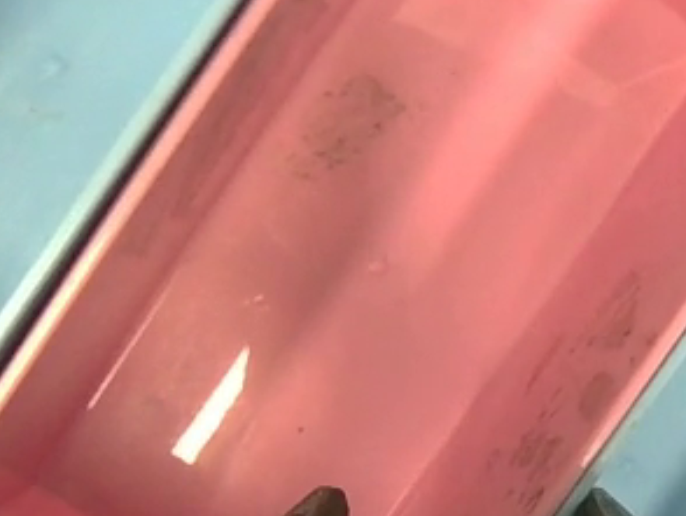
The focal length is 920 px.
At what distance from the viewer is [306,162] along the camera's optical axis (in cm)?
18.8

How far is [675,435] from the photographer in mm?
195

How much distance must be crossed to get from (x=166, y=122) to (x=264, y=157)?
5.9cm

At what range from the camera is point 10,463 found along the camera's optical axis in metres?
0.16

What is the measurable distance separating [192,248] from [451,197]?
0.172 feet

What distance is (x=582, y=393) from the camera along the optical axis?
136 millimetres

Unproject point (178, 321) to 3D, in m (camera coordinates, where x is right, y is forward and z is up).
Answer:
(-0.032, 0.187, -0.013)

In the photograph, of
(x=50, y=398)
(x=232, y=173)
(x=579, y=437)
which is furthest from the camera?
(x=232, y=173)

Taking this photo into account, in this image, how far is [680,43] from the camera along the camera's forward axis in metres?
0.19

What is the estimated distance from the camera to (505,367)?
0.599ft

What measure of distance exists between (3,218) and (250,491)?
7.1 cm

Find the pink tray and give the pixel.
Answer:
(437,164)

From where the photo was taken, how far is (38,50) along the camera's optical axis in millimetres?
187

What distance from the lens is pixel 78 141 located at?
0.19 metres

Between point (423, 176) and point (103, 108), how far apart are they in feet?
0.20

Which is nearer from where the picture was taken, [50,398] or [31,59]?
[50,398]

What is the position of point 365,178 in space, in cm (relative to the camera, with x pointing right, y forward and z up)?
(0.5, 18.9, 1.6)

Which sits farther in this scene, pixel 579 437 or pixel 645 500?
pixel 645 500
